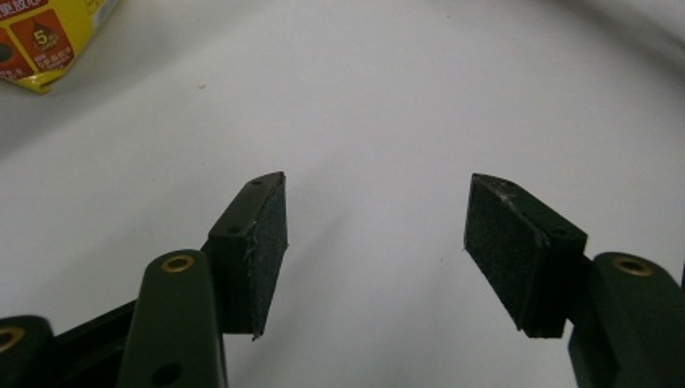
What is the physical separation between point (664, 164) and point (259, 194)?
299 mm

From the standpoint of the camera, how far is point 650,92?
280 millimetres

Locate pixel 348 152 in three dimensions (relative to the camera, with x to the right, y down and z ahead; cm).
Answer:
(0.3, -2.2, 18.6)

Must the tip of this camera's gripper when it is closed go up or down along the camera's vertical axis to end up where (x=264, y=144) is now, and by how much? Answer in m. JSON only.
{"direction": "up", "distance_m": 0.027}

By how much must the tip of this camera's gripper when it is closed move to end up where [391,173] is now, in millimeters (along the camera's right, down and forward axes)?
(16, -13, 76)

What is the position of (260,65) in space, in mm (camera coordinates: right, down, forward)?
(-46, -72, 195)

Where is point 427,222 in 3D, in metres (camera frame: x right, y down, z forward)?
(0.044, 0.014, 0.181)

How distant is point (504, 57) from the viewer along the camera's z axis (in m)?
0.253

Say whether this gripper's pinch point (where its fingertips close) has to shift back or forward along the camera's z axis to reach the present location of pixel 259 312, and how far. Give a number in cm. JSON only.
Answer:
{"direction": "back", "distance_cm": 3.3}

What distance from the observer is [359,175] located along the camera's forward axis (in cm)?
18.2

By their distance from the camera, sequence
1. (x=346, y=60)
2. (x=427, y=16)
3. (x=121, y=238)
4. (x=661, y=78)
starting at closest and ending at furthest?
(x=121, y=238), (x=346, y=60), (x=427, y=16), (x=661, y=78)

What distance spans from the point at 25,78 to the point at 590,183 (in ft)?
1.008

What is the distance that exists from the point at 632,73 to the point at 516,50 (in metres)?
0.112

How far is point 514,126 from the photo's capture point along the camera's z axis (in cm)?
22.7

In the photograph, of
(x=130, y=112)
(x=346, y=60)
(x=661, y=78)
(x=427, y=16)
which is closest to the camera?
(x=130, y=112)

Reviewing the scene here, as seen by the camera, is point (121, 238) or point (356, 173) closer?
point (121, 238)

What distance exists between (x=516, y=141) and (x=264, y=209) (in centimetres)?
19.2

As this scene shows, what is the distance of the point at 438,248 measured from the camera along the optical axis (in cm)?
17.7

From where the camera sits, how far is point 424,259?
0.172 meters

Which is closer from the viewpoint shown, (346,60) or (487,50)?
(346,60)

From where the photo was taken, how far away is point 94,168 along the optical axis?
0.150 metres

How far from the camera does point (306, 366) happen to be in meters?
0.139

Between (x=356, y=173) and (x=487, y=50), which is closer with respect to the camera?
(x=356, y=173)

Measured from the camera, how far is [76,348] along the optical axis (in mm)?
61

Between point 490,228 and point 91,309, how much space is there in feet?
0.459

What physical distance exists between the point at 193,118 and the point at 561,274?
0.536 feet

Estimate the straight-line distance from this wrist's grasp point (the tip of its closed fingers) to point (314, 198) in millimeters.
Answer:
63
